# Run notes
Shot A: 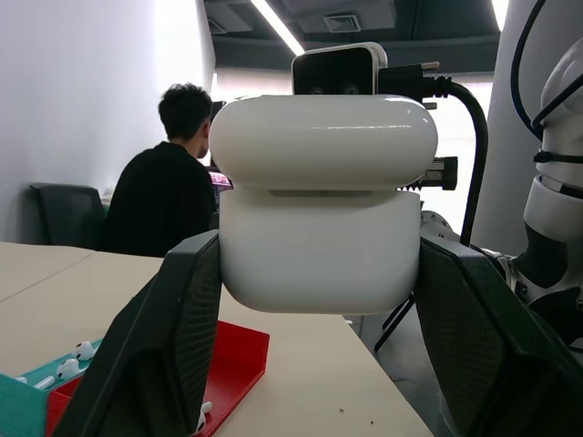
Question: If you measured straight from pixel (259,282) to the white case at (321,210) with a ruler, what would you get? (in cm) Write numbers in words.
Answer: Two centimetres

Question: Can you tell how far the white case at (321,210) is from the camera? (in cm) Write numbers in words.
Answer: Nine centimetres

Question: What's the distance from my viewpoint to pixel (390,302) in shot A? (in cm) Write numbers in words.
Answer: Nine centimetres

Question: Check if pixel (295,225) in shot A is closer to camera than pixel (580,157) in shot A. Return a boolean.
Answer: True

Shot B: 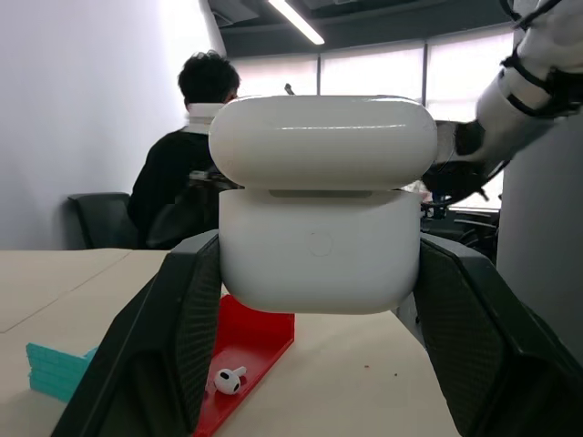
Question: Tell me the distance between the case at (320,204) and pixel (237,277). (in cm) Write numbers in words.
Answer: Three centimetres

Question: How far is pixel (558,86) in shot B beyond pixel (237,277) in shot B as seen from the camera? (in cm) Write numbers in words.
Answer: Twenty-one centimetres

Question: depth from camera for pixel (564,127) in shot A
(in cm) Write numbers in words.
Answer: Twenty-eight centimetres

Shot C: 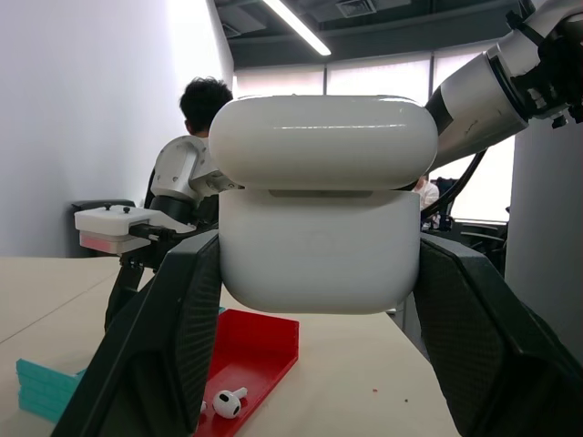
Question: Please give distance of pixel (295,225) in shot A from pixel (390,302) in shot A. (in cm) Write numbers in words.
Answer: Three centimetres

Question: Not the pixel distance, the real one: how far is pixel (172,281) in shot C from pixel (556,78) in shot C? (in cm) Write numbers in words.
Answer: Thirty centimetres

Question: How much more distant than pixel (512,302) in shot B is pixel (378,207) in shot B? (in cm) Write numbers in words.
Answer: Two centimetres

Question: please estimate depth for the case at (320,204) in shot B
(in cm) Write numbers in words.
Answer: Nine centimetres

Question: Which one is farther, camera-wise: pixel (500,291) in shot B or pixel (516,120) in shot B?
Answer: Pixel (516,120) in shot B

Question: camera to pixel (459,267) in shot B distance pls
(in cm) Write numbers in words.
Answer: Seven centimetres

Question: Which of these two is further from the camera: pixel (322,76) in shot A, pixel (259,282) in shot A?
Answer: Pixel (322,76) in shot A

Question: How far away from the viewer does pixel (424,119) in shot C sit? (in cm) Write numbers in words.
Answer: Eight centimetres

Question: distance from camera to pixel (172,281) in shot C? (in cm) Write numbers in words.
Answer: Seven centimetres

